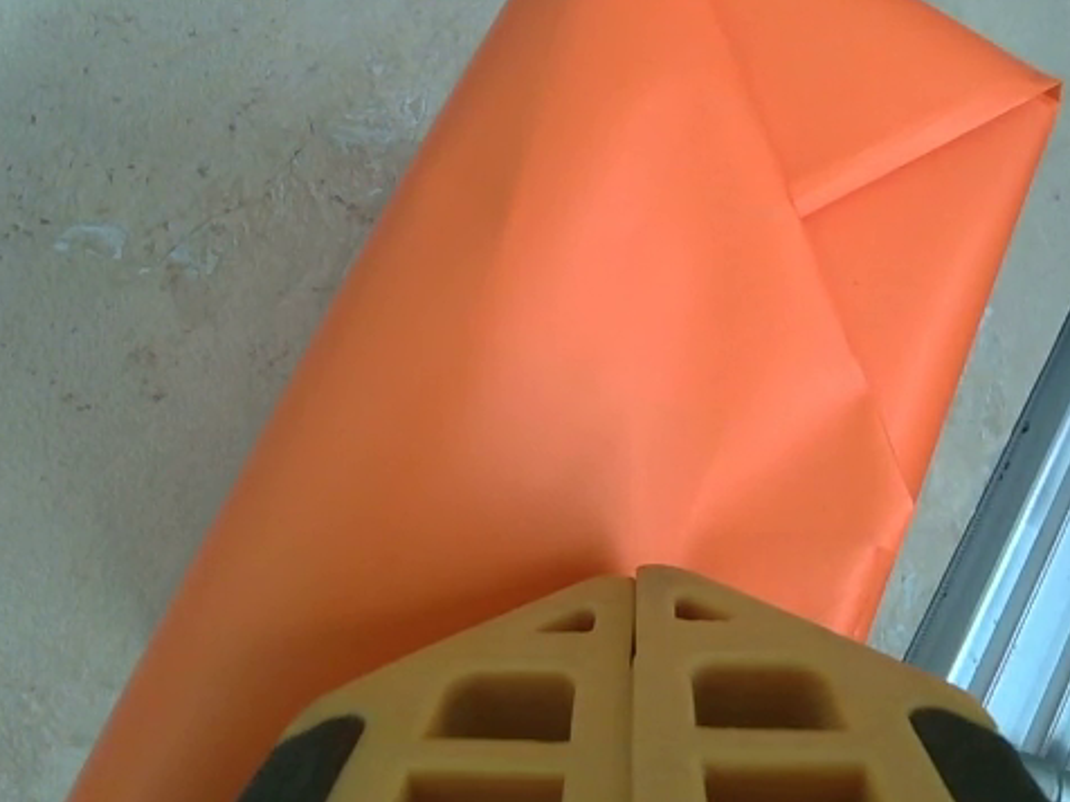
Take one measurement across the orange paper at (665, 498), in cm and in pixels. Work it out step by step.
True size ≈ 6.9 cm
Opposite edges: (329, 316), (873, 611)
Size in pixels = √((873 − 329)² + (611 − 316)²) = 619 px
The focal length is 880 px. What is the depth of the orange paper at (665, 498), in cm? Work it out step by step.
Depth = focal length × true size / size in pixels = 880 × 6.9 / 619 = 9.8 cm
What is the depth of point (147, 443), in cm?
21.0
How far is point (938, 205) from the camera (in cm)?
10.6
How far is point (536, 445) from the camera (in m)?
0.09
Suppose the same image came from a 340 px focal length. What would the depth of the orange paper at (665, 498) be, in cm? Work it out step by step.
Depth = focal length × true size / size in pixels = 340 × 6.9 / 619 = 3.8 cm
